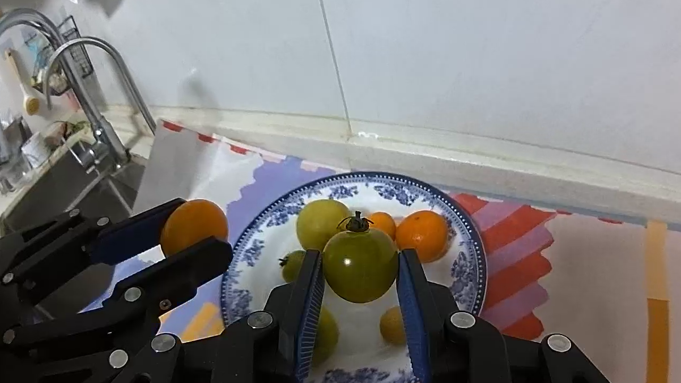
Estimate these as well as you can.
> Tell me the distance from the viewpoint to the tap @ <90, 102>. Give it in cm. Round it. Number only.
44
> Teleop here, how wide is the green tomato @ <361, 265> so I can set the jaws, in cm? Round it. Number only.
3
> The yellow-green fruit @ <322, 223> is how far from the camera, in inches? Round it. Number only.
10
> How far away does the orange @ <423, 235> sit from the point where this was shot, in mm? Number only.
239
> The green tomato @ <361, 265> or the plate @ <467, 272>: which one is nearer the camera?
green tomato
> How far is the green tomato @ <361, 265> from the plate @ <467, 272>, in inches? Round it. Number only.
6
